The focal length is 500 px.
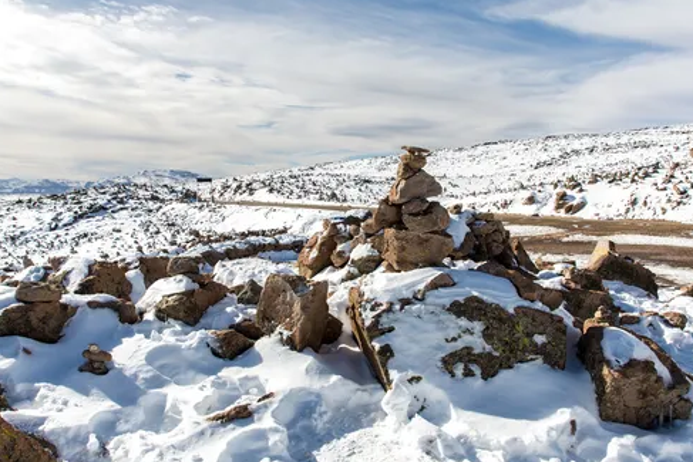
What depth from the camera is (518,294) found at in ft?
27.4

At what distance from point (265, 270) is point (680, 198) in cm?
3032

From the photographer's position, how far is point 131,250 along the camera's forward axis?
81.0ft

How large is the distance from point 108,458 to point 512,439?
4638 millimetres

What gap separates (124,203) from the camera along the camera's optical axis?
127ft

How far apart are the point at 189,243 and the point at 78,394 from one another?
1616 cm

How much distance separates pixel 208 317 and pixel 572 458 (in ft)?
20.7

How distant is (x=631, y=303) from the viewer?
12231 mm

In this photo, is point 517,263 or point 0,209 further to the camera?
point 0,209

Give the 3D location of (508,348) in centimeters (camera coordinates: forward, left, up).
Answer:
(734, -235, -171)

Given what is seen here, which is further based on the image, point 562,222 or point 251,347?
point 562,222

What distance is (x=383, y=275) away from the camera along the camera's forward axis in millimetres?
8970

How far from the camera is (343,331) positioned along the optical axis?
28.9 feet

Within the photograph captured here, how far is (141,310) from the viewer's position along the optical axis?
9.35m

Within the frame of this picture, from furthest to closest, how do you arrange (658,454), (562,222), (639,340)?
(562,222)
(639,340)
(658,454)

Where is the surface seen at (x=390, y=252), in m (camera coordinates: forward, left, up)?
(9.96, -0.87, -0.42)

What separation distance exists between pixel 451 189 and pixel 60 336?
60.5 meters

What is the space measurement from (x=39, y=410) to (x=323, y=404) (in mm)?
3663

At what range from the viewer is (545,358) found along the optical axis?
7273 mm

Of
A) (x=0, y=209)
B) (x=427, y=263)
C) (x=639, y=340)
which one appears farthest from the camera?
(x=0, y=209)

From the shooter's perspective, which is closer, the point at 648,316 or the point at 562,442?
the point at 562,442

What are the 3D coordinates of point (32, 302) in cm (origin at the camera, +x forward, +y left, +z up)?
(810, 518, -117)

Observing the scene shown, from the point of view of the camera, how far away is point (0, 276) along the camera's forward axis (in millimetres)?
14294
